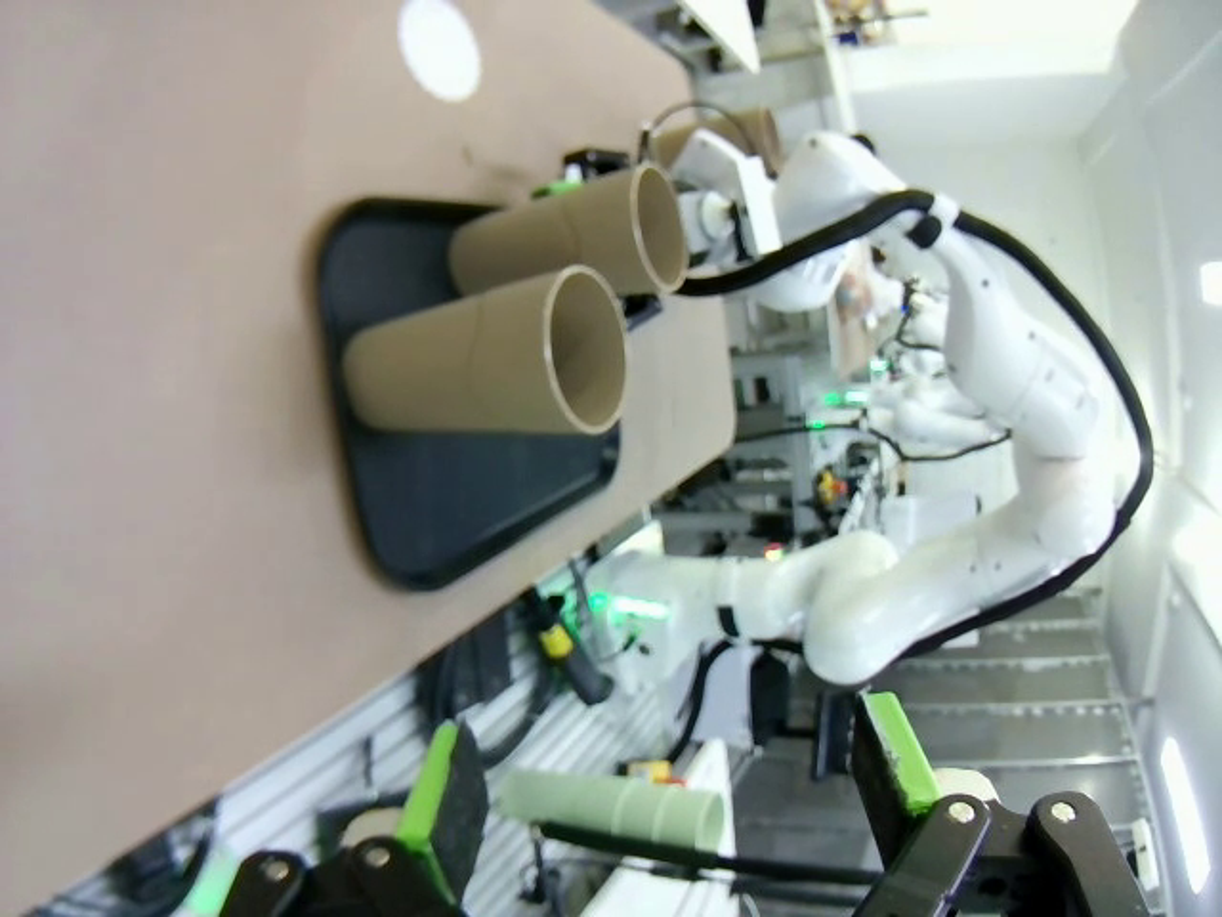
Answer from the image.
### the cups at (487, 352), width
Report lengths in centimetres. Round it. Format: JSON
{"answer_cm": 7}

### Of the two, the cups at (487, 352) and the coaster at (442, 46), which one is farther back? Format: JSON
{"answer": "coaster"}

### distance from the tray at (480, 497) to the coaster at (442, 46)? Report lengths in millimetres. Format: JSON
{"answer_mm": 362}

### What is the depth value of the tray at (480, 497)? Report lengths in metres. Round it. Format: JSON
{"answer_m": 0.52}

